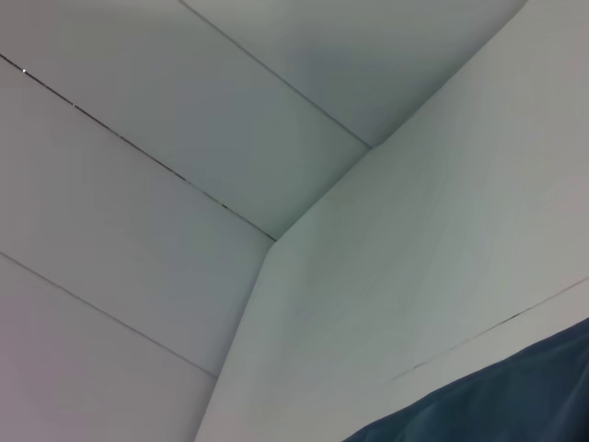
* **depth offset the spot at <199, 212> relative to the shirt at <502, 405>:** 828 millimeters
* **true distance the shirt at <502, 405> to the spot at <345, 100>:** 717 millimeters
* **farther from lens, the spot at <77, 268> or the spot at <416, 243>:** The spot at <77, 268>
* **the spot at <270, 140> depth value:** 1113 millimeters
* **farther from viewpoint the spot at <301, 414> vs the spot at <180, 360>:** The spot at <180, 360>
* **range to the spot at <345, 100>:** 1020 millimeters
